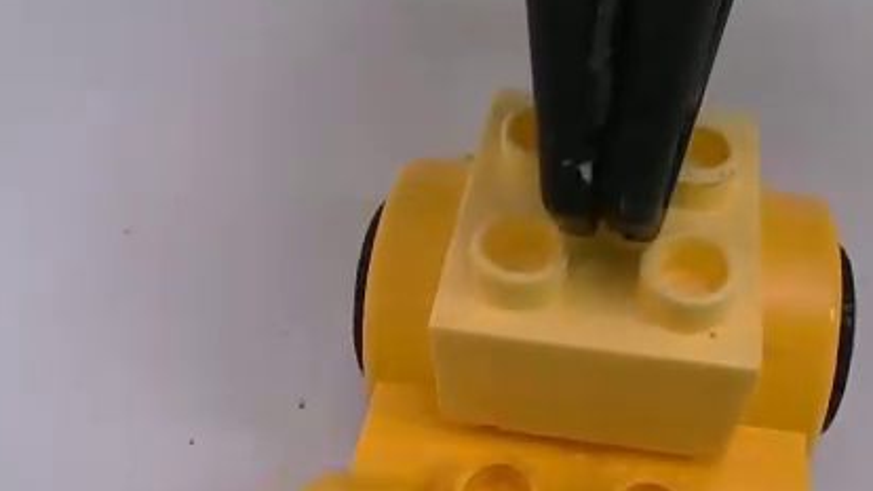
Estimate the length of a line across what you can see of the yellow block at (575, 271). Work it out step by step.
Physical size ≈ 3.2 cm
Endpoints: (446, 256), (758, 293)
Size in the image = sqrt((758 - 446)^2 + (293 - 256)^2) = 314 px
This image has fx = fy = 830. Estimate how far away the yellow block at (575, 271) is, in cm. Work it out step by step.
Depth = focal length * physical size / size in the image = 830 * 3.2 / 314 = 8.5 cm
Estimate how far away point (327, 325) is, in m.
0.129
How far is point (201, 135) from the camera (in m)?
0.154
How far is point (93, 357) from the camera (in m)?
0.125
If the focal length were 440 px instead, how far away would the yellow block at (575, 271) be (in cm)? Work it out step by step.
Depth = focal length * physical size / size in the image = 440 * 3.2 / 314 = 4.5 cm
